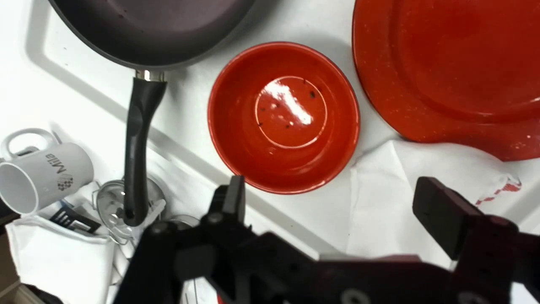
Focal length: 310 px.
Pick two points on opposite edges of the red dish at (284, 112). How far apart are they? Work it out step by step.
True size ≈ 16.5 cm
Opposite edges: (220, 73), (347, 162)
Apparent size = √((347 - 220)² + (162 - 73)²) = 155 px
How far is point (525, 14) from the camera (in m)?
0.27
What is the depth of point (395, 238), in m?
0.36
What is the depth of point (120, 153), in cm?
48.2
